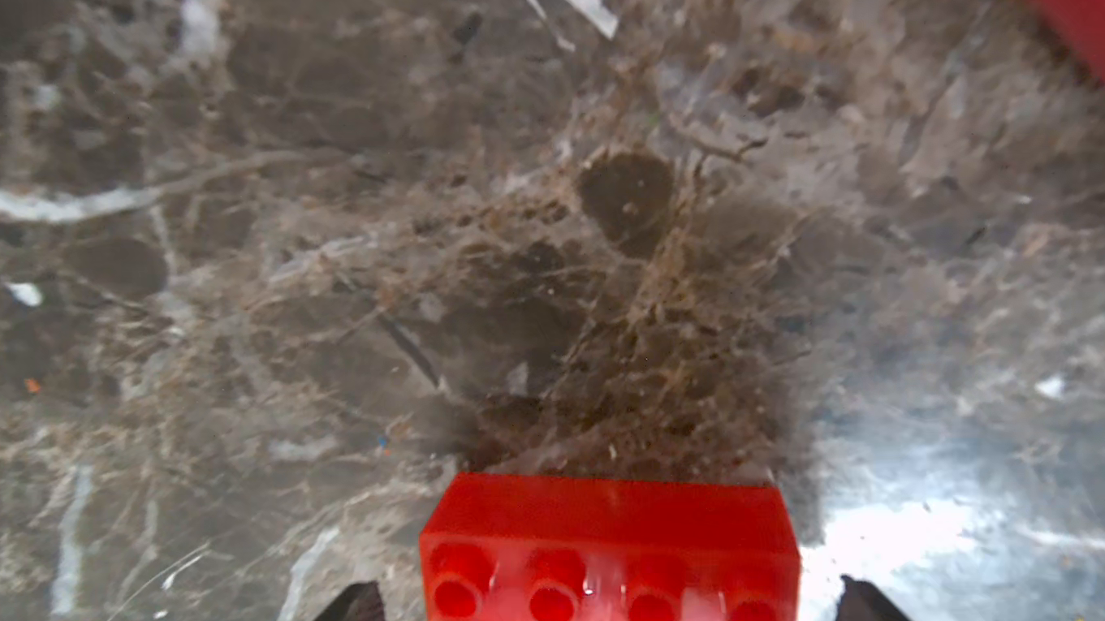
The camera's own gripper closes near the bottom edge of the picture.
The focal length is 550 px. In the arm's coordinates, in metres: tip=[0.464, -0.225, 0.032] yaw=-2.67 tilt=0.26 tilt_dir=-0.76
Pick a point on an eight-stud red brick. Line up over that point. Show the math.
Eight-stud red brick: at (612, 612)
Spot straight below the gripper: (609, 616)
Gap right in the image ≈ 0.001 m
Gap up in the image ≈ 0.004 m
Image right, in the arm's axes = (cos(yaw), sin(yaw)) = (cos(-2.67), sin(-2.67)) = (-0.891, -0.454)
Image up, in the arm's axes = (-sin(yaw), cos(yaw)) = (0.454, -0.891)
Move = gap right · image right + gap up · image up = 0.001 · (-0.891, -0.454) + 0.004 · (0.454, -0.891) = (0.001, -0.004) m
New position = tip + move = (0.464, -0.225) + (0.001, -0.004) = (0.465, -0.229) m
Length of the move = √(0.001² + (-0.004)²) = 0.004 m
Lined up already (within 0.02 m)? 0.004 < 0.02, so yes
